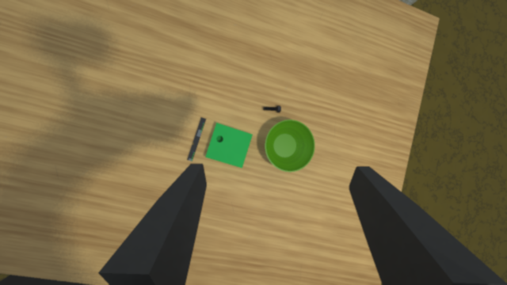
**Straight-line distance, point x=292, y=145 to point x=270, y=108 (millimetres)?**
83 millimetres

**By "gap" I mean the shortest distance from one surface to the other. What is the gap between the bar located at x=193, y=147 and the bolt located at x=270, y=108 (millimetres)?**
107 millimetres

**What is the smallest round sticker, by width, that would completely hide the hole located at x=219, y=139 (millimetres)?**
12 millimetres

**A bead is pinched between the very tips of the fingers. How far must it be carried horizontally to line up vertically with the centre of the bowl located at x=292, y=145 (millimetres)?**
102 millimetres

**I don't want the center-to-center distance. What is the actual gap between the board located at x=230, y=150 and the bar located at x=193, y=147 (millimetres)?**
20 millimetres

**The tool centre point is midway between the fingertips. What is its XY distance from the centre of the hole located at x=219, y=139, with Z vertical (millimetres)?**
32 millimetres

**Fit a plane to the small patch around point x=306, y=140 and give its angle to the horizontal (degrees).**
53 degrees

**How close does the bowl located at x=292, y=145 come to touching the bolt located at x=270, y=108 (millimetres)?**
29 millimetres

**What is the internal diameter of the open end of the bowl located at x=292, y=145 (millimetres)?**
90 millimetres

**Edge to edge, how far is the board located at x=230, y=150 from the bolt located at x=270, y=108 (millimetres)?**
51 millimetres

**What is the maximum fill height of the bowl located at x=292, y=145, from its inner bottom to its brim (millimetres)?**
30 millimetres

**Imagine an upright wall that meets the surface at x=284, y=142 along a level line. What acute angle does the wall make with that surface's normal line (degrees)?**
0 degrees

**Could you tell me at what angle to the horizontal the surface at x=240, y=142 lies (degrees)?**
0 degrees

